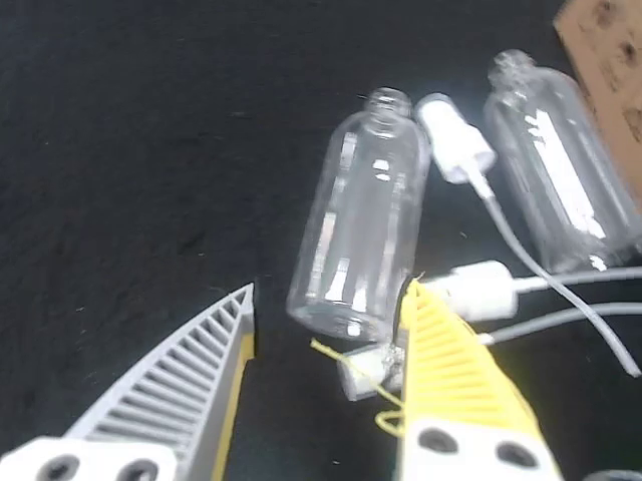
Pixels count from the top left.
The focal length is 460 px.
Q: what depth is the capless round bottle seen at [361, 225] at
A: approx. 18.2cm
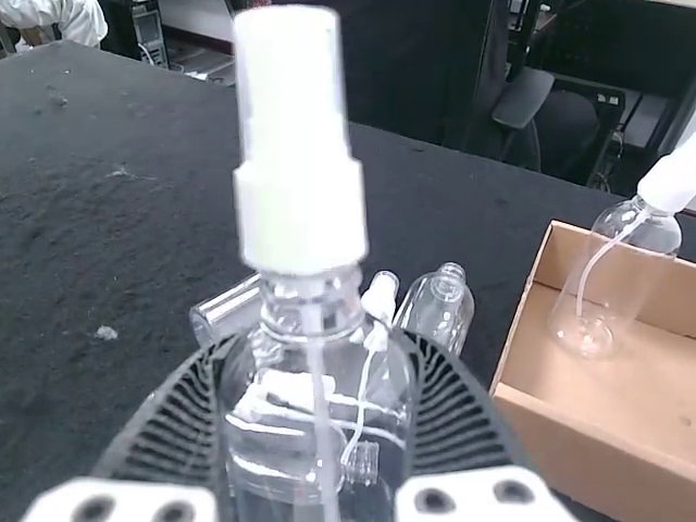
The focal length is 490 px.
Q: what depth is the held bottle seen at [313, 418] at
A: approx. 10.3cm
